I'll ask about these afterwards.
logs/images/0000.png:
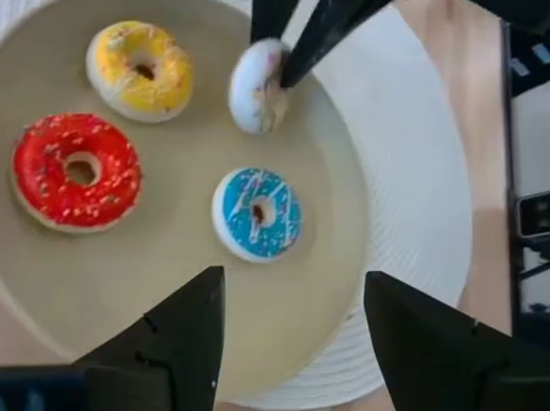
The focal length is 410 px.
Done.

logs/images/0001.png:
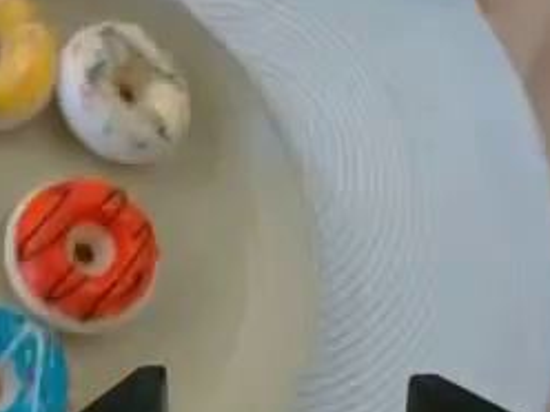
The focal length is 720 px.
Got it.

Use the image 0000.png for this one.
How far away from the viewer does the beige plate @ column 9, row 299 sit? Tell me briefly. The beige plate @ column 9, row 299 sits about 12.7 centimeters away.
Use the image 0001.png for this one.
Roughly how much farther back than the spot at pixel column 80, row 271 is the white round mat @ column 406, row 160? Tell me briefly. The gap is 13.3 centimeters.
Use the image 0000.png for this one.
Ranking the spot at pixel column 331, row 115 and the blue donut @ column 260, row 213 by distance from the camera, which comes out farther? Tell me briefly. The spot at pixel column 331, row 115 is further away.
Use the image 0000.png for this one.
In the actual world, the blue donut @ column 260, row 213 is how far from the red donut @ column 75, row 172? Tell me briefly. ~8.9 centimeters
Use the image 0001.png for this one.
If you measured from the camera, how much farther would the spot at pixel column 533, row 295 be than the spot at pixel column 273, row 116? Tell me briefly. It's 9.5 centimeters deeper.
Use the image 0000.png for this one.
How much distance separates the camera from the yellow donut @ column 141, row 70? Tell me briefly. I'd estimate 19.3 centimeters.
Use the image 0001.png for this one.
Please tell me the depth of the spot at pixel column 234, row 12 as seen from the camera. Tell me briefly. It's about 31.6 centimeters away.
